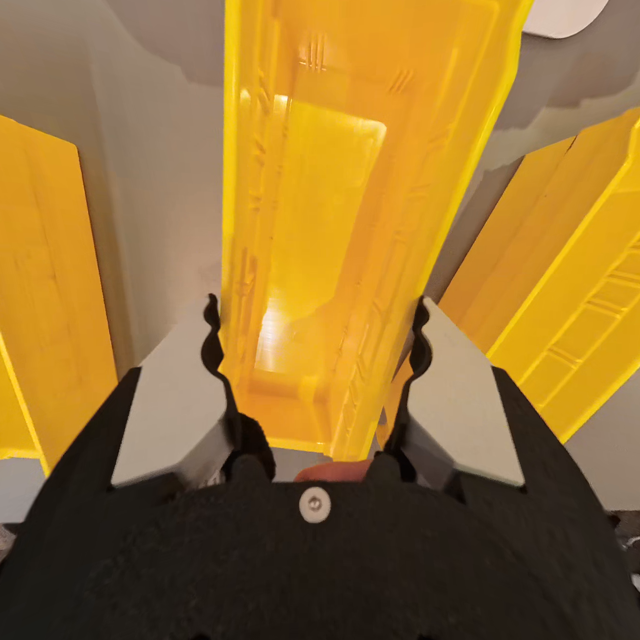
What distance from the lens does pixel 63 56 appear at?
0.185m

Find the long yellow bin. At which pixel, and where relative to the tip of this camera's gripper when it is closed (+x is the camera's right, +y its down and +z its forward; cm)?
(329,208), offset (0.8, -7.1, 5.5)

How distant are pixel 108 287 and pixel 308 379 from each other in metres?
0.206

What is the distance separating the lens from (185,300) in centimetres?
25.7

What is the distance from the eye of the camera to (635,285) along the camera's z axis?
19.3cm

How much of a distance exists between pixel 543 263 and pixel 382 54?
0.490 feet

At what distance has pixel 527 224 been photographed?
0.185m

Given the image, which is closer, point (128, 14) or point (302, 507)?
point (302, 507)

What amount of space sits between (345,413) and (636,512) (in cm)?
247.3

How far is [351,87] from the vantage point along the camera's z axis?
0.175 metres

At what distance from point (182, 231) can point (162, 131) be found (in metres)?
0.072

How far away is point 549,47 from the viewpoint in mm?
194

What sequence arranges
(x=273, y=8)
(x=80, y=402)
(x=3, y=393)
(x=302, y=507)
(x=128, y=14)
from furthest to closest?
(x=3, y=393) → (x=80, y=402) → (x=128, y=14) → (x=273, y=8) → (x=302, y=507)

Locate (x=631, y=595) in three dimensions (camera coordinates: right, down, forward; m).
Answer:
(0.049, 0.043, 0.042)

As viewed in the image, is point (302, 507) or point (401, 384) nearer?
point (302, 507)

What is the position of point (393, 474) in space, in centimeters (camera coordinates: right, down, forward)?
(1.6, 3.3, 5.7)

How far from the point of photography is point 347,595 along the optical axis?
0.040 metres

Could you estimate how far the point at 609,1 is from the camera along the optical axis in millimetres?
186
